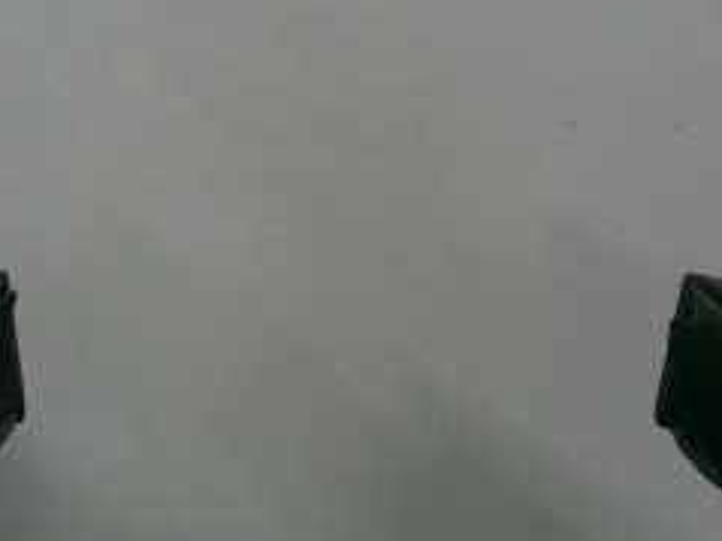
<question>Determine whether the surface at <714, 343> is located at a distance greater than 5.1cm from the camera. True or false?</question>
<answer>true</answer>
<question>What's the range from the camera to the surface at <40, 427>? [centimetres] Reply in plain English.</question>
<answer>From the viewpoint of this photo, the surface at <40, 427> is 13.0cm away.</answer>
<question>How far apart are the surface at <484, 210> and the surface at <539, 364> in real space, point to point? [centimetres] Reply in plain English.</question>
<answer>The surface at <484, 210> and the surface at <539, 364> sit about 3.7cm from each other.</answer>
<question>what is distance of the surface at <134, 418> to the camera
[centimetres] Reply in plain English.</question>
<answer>The surface at <134, 418> lies at roughly 13.3cm from the camera.</answer>
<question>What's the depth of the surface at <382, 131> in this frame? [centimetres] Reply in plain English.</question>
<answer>In this image, the depth of the surface at <382, 131> is roughly 16.4cm.</answer>
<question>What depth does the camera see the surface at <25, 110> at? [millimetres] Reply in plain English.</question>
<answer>In this image, the depth of the surface at <25, 110> is roughly 156mm.</answer>
